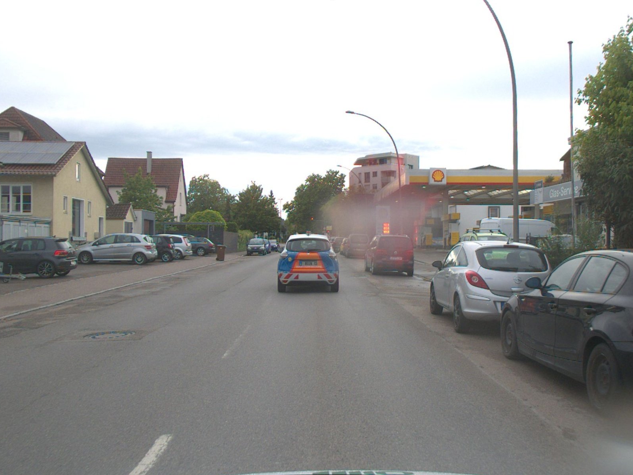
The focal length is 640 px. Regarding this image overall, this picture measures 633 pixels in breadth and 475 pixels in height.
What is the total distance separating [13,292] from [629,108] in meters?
16.0

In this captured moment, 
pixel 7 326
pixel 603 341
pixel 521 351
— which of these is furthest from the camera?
pixel 7 326

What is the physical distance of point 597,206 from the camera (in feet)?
43.9

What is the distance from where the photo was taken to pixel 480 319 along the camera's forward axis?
1029cm

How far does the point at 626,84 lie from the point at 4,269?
20147 millimetres

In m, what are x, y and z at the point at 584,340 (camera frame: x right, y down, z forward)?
(2.54, 0.93, 6.01)

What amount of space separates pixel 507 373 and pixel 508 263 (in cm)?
451

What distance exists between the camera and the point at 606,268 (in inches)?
246

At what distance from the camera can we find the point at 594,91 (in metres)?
14.4

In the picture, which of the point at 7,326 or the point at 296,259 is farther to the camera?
the point at 296,259

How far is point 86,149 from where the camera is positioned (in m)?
37.6

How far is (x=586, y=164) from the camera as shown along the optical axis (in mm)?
13905

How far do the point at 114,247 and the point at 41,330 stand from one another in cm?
2385

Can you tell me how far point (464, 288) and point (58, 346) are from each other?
614 cm

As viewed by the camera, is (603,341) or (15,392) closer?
(603,341)

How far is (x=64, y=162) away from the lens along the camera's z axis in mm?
34179

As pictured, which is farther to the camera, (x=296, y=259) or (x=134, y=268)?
(x=134, y=268)

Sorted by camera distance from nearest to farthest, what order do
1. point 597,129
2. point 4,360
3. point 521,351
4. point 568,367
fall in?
point 568,367 → point 521,351 → point 4,360 → point 597,129

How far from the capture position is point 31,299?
16502 millimetres

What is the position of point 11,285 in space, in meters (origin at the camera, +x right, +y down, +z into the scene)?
(-9.46, 1.41, 20.04)

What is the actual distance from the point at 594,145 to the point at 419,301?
520cm

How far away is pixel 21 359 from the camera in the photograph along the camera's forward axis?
8.47m

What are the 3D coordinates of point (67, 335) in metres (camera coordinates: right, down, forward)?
(-4.00, 1.51, 10.37)
